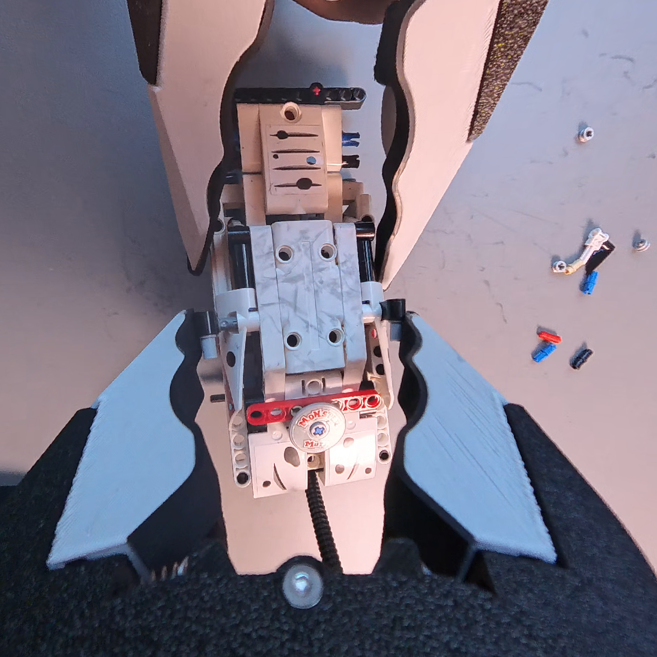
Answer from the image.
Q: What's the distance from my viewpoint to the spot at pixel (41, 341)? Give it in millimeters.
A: Roughly 193 millimeters.
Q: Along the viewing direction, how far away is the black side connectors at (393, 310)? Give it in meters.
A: 0.142 meters, roughly.
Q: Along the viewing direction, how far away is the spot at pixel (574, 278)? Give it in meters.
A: It's about 0.261 meters away.
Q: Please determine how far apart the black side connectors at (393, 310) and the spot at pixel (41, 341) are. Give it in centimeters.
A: Somewhere around 19.0 centimeters.
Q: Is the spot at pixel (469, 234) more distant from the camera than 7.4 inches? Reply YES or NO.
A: YES
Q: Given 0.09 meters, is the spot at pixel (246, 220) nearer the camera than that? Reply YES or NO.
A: NO
